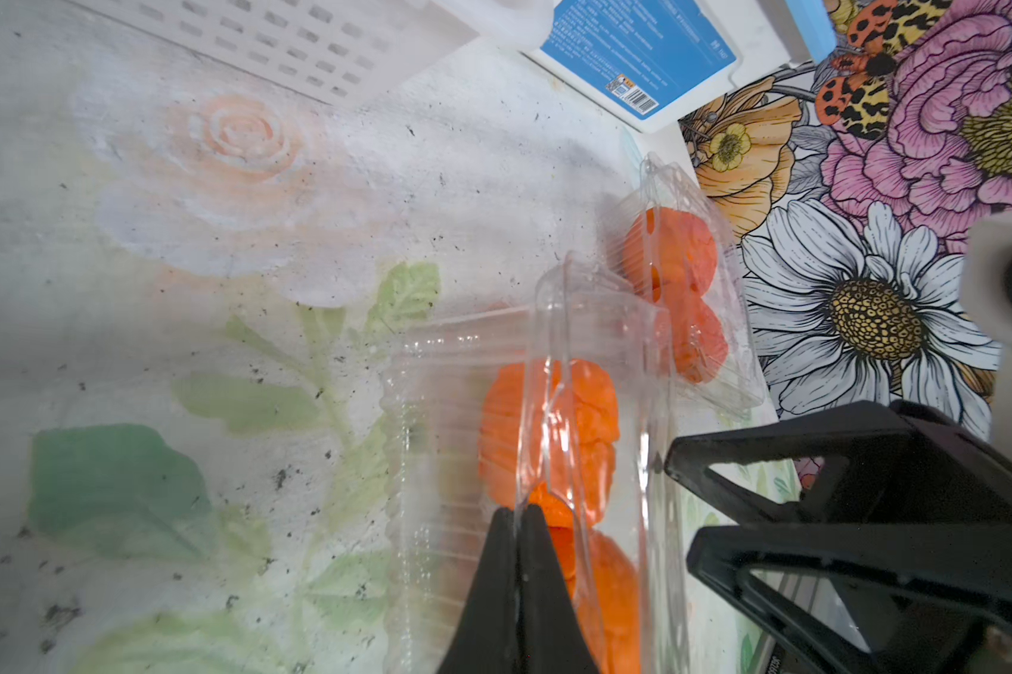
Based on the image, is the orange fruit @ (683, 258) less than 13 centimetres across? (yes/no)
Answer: Yes.
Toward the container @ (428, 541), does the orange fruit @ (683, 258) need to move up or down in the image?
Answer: down
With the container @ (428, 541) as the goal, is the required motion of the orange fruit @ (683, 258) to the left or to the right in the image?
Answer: left
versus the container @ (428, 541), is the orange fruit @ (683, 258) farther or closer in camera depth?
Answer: farther
